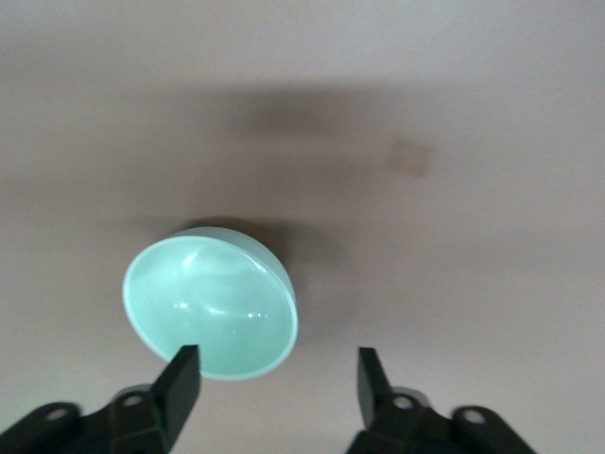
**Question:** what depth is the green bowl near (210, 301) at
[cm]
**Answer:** 29.7 cm

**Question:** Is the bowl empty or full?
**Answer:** The bowl is empty.

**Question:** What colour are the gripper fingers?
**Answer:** Black

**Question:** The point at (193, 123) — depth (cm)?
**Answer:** 25.5 cm

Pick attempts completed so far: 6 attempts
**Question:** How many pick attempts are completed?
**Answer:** 6 attempts have been completed so far.

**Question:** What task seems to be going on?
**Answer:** Possibly reaching for a bowl

